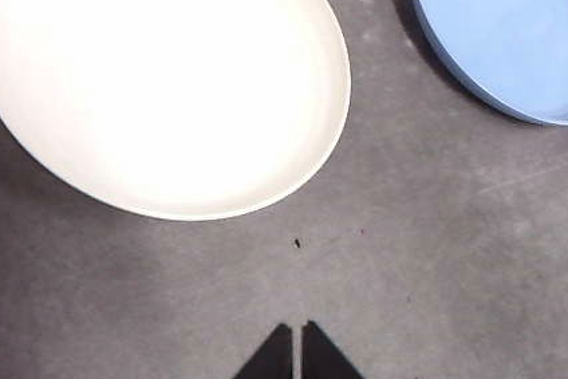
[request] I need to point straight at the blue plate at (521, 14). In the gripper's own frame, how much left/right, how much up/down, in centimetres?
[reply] Move 17.5 centimetres right and 3.6 centimetres up.
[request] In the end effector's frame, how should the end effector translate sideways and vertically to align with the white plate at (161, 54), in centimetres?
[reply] Move 8.0 centimetres left and 2.4 centimetres up.
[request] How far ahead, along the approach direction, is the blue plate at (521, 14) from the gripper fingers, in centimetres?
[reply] Estimated 39.6 centimetres.
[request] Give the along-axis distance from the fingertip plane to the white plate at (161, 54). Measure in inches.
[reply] Estimated 9.9 inches.
